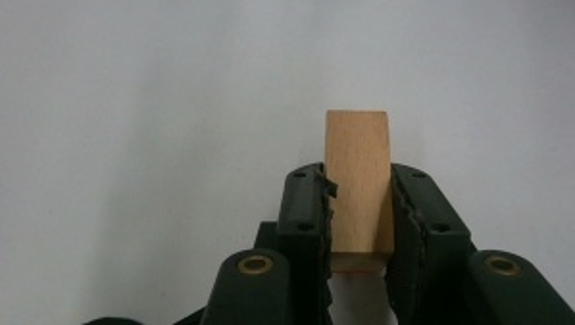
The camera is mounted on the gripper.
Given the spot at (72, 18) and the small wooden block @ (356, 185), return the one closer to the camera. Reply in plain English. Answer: Out of the spot at (72, 18) and the small wooden block @ (356, 185), closest to the camera is the small wooden block @ (356, 185).
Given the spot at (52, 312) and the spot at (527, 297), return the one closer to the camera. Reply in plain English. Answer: Out of the spot at (52, 312) and the spot at (527, 297), closest to the camera is the spot at (527, 297).
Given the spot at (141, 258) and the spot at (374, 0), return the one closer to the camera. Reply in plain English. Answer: Out of the spot at (141, 258) and the spot at (374, 0), closest to the camera is the spot at (141, 258).
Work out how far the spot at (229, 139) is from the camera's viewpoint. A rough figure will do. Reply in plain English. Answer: The spot at (229, 139) sits 136 mm from the camera.
